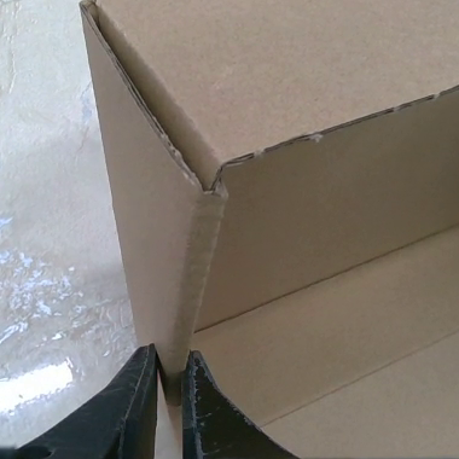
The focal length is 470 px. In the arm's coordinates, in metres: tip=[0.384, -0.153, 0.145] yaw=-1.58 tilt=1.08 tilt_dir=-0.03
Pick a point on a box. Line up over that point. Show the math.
Box: pixel (342, 163)
Going straight down, the gripper lands at: (170, 359)
Gap right in the picture ≈ 0.072 m
Gap up in the picture ≈ 0.085 m
Picture right, in the arm's axes = (cos(yaw), sin(yaw)) = (cos(-1.58), sin(-1.58)) = (-0.009, -1.000)
Picture up, in the arm's axes = (-sin(yaw), cos(yaw)) = (1.000, -0.009)
Move = gap right × picture right + gap up × picture up = 0.072 × (-0.009, -1.000) + 0.085 × (1.000, -0.009) = (0.084, -0.073) m
Target = tip + move = (0.384, -0.153) + (0.084, -0.073) = (0.468, -0.226) m
Distance to move = √(0.084² + (-0.073)²) = 0.111 m
Lined up already (within 0.02 m)? 0.111 ≥ 0.02, so no
